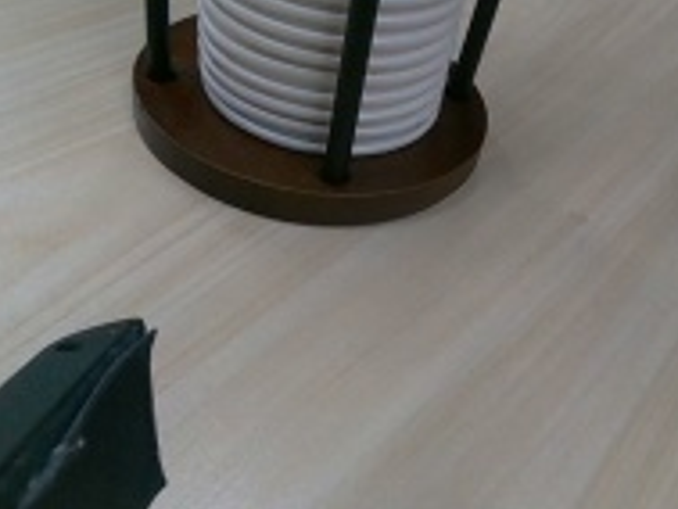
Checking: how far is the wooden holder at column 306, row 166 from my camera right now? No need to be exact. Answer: approximately 21 cm
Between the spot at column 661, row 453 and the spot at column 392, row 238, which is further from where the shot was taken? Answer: the spot at column 392, row 238
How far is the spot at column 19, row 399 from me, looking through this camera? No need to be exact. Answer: approximately 8 cm
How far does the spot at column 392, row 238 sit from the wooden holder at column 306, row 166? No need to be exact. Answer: approximately 3 cm
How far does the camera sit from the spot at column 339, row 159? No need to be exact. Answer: approximately 20 cm
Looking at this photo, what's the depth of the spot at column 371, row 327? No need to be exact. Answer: approximately 19 cm
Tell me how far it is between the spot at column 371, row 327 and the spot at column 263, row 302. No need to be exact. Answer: approximately 3 cm
